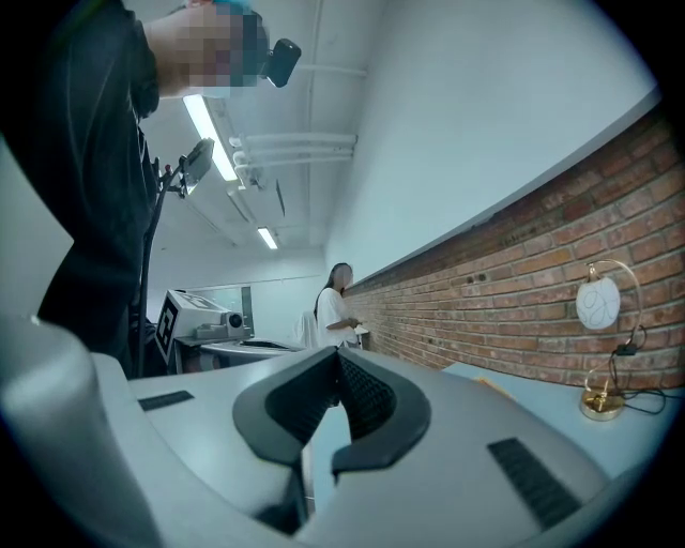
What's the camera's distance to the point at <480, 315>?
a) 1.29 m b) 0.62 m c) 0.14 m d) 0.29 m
b)
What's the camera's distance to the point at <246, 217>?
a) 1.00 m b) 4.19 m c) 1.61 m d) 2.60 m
d)
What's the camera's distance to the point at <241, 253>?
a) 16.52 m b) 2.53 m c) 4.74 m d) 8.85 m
c)
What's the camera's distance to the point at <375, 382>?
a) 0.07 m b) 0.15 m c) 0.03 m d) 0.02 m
a)
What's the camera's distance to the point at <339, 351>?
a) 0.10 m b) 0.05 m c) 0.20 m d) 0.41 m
a)
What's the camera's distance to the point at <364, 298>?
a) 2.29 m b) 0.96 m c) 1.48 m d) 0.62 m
a)
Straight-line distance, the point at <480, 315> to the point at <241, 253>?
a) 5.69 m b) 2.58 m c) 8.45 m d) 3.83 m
a)
